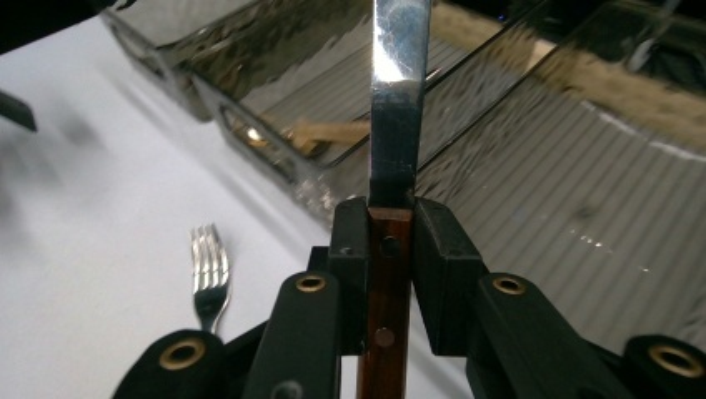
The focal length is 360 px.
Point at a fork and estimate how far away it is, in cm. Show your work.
Position in the image: (212, 273)
Edge pixels: (193, 279), (228, 278)
Size in the image = √((228 - 193)² + (279 - 278)²) = 35 px
True size ≈ 2.4 cm
Depth = focal length × true size / size in the image = 360 × 2.4 / 35 = 24.7 cm
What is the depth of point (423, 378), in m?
0.200
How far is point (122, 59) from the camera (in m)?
0.411
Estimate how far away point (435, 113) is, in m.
0.253
